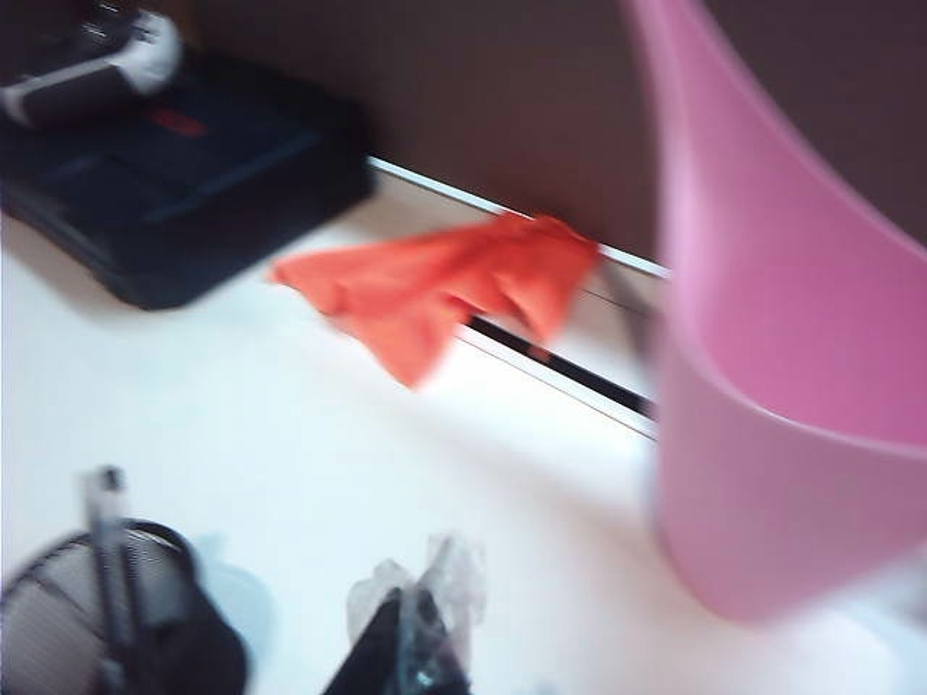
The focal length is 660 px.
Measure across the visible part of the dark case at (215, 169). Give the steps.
Real size ~ 32.1 cm
Edges: (41, 231), (362, 118)
Size in pixels = sqrt((362 - 41)**2 + (231 - 118)**2) = 340 px
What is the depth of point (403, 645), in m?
0.085
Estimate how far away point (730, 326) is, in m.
0.319
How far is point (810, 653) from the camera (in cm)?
33.8
